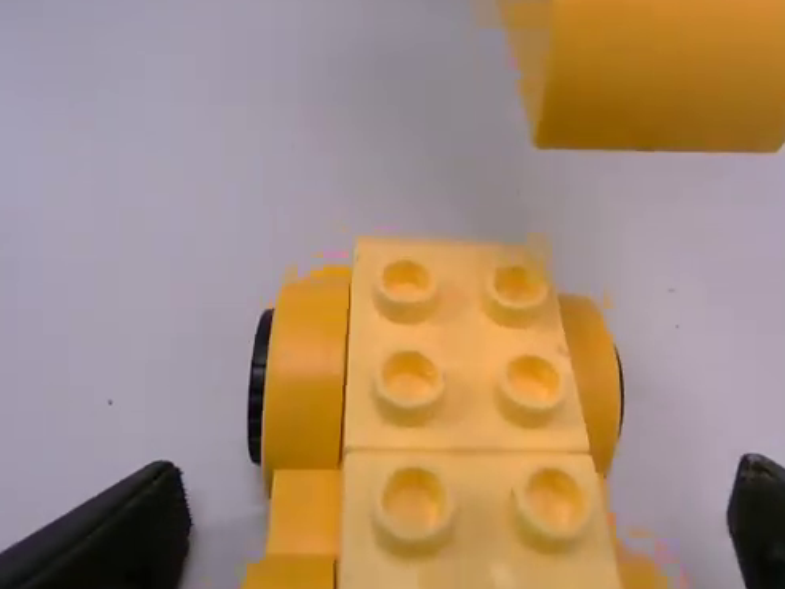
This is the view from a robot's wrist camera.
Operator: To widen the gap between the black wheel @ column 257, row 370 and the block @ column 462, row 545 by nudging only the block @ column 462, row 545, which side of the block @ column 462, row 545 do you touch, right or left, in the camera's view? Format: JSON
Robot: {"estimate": "left"}
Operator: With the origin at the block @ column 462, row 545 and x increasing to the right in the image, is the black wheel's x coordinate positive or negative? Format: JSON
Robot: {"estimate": "negative"}
